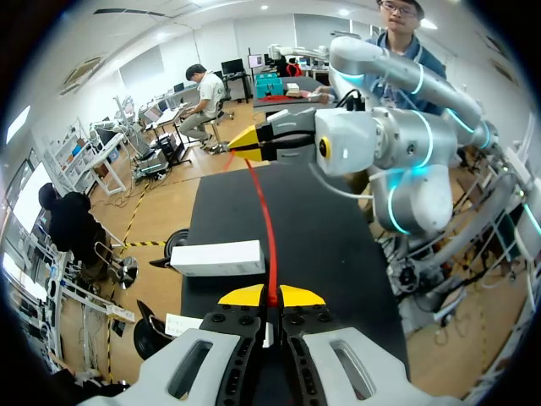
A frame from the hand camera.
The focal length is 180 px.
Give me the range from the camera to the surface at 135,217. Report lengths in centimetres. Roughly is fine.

181 centimetres.

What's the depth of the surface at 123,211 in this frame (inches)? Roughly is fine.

75 inches.

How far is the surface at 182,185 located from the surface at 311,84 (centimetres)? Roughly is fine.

224 centimetres.

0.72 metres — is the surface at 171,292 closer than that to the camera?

No.

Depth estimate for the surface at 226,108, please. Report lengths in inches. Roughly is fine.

150 inches.

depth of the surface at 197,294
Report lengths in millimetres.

497 millimetres.

